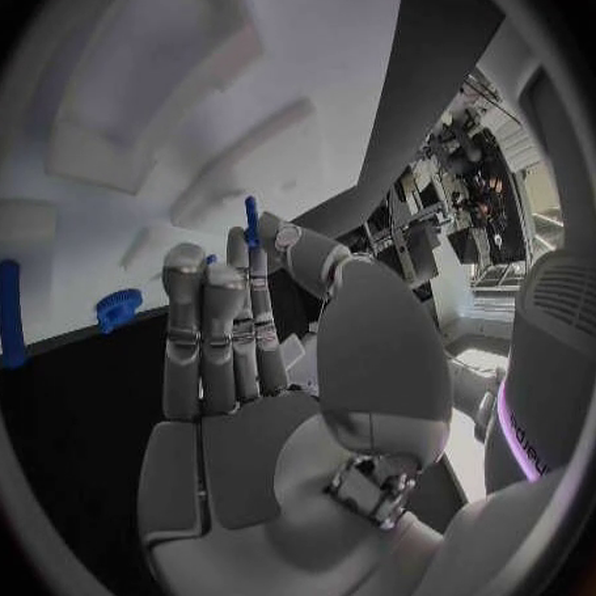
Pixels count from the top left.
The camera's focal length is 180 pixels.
The z-distance from the camera to the spot at pixel (x=159, y=231) is 0.10 meters.
From the camera's viewpoint, the farther of the spot at pixel (x=246, y=164) and the spot at pixel (x=409, y=125) is the spot at pixel (x=409, y=125).
The spot at pixel (x=296, y=181) lies at roughly 0.14 meters from the camera.
Of the pair the spot at pixel (x=173, y=201) and the spot at pixel (x=269, y=197), the one farther out is the spot at pixel (x=269, y=197).
